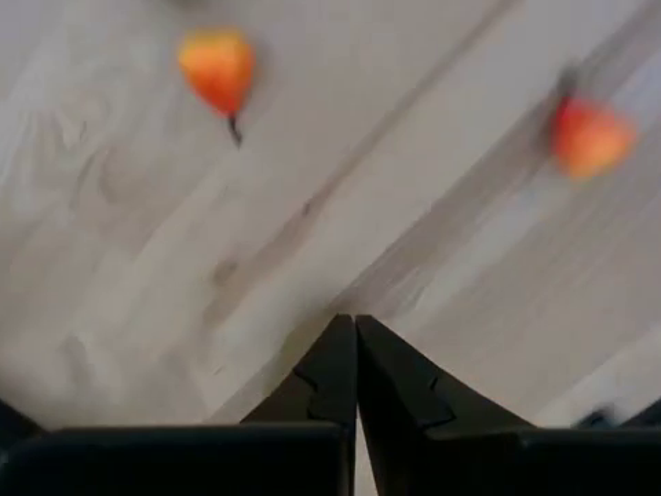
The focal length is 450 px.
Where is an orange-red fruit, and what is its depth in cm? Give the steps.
Position in the image: (595, 137)
Edge pixels: (554, 125), (621, 159)
Size in pixels = √((621 − 554)² + (159 − 125)²) = 75 px
True size ≈ 3.2 cm
Depth = focal length × true size / size in pixels = 450 × 3.2 / 75 = 19.2 cm
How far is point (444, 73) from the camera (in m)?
0.212
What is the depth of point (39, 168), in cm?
22.8
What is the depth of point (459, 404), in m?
0.064
